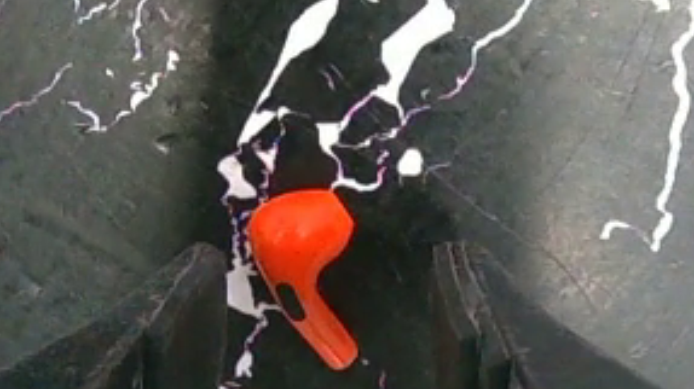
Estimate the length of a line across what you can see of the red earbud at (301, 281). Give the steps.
Actual size ≈ 2.4 cm
Opposite edges: (300, 189), (303, 339)
Apparent size = √((303 − 300)² + (339 − 189)²) = 150 px
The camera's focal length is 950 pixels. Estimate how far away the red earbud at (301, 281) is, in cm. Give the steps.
Distance = focal length × actual size ÷ apparent size = 950 × 2.4 ÷ 150 = 15.2 cm
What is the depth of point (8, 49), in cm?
14.9
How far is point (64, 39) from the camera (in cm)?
14.9
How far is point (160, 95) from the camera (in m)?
0.151
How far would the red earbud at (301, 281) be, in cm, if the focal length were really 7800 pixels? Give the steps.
Distance = focal length × actual size ÷ apparent size = 7800 × 2.4 ÷ 150 = 124.8 cm
